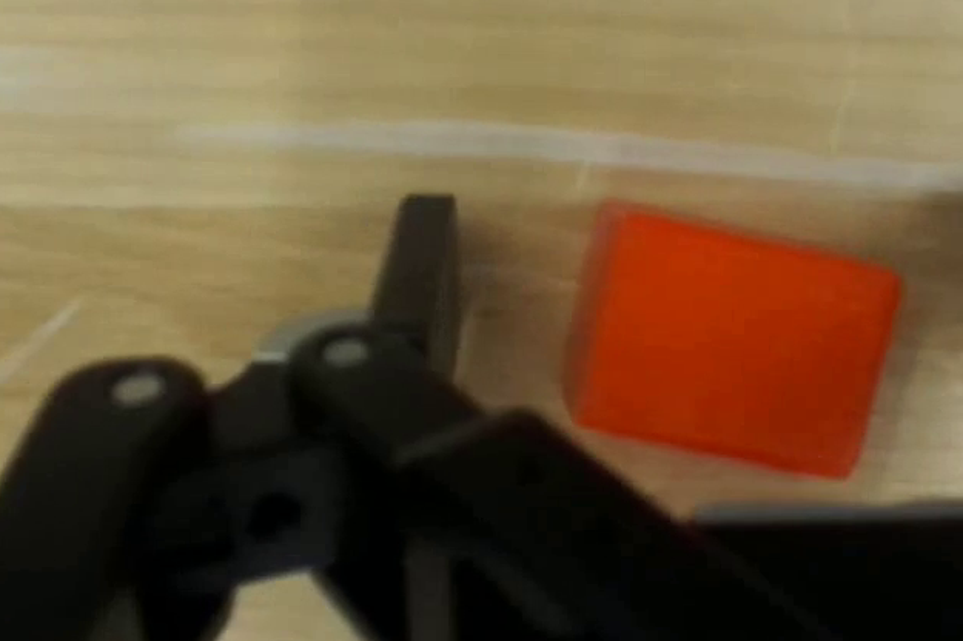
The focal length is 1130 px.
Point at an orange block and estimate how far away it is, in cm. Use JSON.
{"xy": [728, 342], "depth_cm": 15.2}
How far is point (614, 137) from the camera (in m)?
0.165
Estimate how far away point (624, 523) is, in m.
0.085
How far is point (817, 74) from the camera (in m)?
0.166
